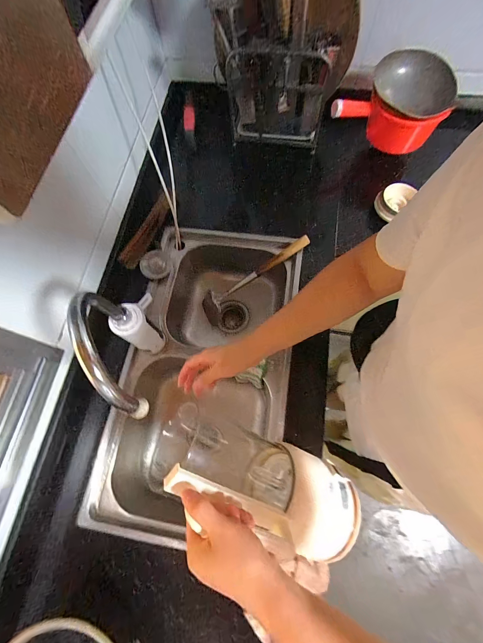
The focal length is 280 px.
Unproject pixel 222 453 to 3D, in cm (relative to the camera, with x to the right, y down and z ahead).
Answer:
(-5.9, 40.3, 84.3)

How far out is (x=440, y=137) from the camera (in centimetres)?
73.5

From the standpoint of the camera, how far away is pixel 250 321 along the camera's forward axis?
2.986ft

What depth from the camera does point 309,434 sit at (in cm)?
72.5

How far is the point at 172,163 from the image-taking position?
0.812m

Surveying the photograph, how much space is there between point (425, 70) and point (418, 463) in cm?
92.1

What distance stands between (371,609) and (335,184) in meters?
1.617

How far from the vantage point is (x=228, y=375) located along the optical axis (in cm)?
45.8

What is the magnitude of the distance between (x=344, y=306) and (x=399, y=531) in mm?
1252

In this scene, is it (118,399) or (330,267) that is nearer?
(118,399)

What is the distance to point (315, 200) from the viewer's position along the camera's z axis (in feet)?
2.825

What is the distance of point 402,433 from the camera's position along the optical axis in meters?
0.362

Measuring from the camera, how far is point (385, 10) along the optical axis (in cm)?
70.6

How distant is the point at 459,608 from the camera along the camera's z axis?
1.107 metres

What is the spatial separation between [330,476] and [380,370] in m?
0.191

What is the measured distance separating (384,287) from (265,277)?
0.412 metres

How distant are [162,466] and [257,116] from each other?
103.1cm

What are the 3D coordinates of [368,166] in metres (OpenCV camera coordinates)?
(0.365, -0.445, 0.798)

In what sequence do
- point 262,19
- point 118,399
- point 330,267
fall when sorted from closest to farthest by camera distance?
point 118,399
point 330,267
point 262,19

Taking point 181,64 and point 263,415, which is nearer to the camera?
point 263,415

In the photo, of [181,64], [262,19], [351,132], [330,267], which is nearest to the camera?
[330,267]

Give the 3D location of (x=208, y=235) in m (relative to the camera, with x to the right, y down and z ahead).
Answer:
(-0.094, -0.242, 0.783)
